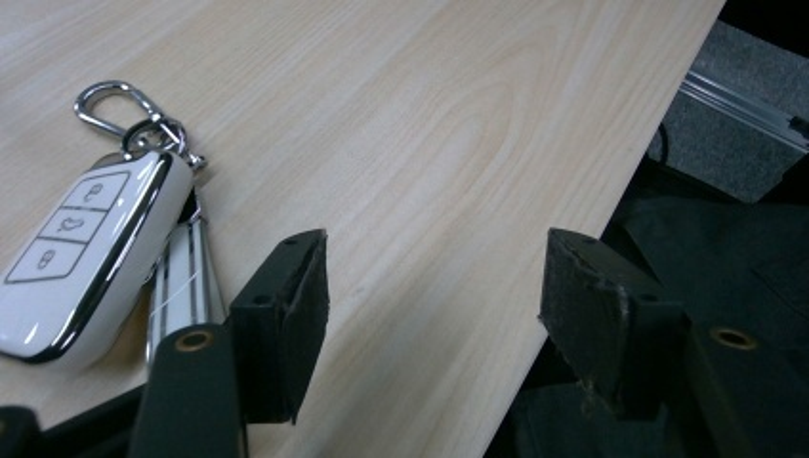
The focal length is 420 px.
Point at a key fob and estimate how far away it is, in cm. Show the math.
Position in the image: (77, 273)
Edge pixels: (30, 362), (138, 155)
Size in the image = sqrt((138 - 30)^2 + (362 - 155)^2) = 233 px
Physical size: about 6.1 cm
Depth = focal length * physical size / size in the image = 420 * 6.1 / 233 = 11.0 cm
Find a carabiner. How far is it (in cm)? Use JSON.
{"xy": [102, 90], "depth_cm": 15.8}
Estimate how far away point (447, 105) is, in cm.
17.2
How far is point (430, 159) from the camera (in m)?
0.160
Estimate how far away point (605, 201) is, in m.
0.159
